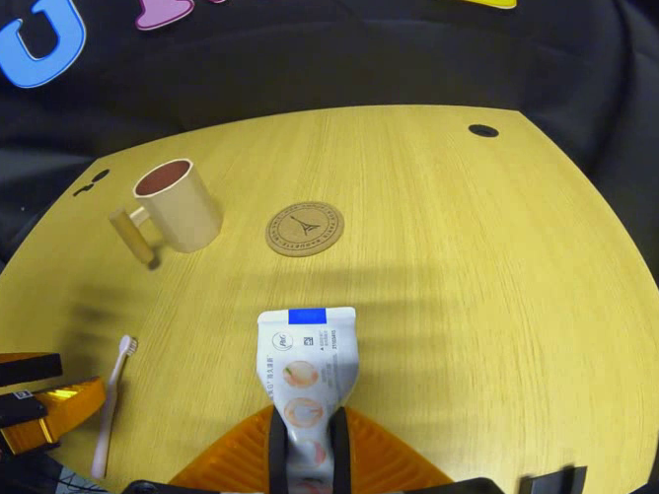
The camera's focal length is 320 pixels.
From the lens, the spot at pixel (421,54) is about 19 in away.
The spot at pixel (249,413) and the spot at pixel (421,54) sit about 26 in from each other.
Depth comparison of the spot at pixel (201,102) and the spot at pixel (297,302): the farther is the spot at pixel (201,102).
